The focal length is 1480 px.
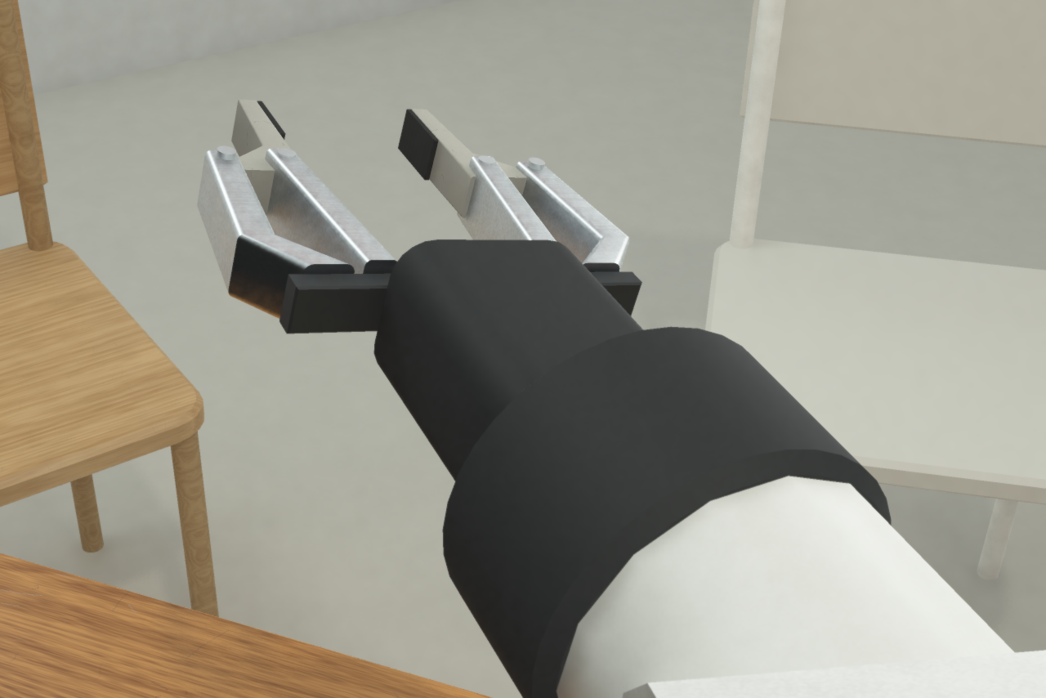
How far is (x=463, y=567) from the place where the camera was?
26.4 centimetres

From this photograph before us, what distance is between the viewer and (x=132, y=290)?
249.9 centimetres

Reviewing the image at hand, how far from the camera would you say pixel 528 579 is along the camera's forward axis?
0.24 m

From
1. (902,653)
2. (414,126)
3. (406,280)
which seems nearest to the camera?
(902,653)

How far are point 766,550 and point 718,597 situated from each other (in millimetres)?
11

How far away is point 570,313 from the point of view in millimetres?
304

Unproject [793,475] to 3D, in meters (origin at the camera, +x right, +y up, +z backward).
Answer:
(0.044, -0.020, -0.240)

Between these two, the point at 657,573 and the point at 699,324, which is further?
the point at 699,324

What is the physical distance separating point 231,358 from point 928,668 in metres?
2.20

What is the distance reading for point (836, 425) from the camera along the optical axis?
1.47 meters

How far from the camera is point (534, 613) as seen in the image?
0.24 m

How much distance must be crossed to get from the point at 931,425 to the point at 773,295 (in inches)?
10.61

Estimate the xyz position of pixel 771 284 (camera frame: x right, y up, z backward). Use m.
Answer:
(0.283, 0.073, -1.686)

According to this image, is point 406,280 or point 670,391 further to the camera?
point 406,280

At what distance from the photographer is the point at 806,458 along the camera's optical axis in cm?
24.2

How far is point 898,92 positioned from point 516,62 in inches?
71.60

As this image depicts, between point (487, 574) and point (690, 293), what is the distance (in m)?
2.31

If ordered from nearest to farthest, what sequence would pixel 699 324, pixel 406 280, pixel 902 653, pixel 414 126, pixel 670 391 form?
pixel 902 653 < pixel 670 391 < pixel 406 280 < pixel 414 126 < pixel 699 324

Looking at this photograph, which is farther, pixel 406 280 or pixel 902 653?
pixel 406 280

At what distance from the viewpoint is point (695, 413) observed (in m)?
0.25

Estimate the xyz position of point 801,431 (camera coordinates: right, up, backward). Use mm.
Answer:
(47, -14, -248)

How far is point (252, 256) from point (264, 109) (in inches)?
3.09

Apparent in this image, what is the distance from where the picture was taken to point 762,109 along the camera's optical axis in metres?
1.65
